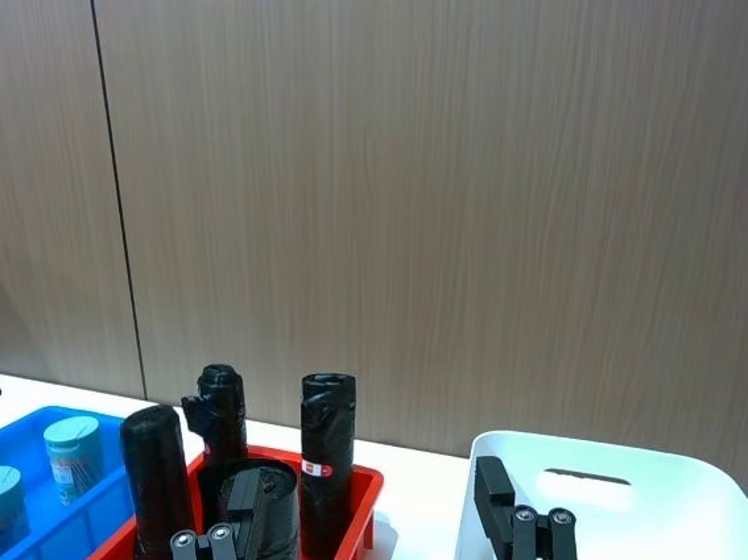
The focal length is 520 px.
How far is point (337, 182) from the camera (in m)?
0.57
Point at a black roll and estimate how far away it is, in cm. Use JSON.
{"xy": [151, 434], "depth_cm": 35.5}
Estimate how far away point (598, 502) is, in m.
0.44
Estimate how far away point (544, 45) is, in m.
0.47
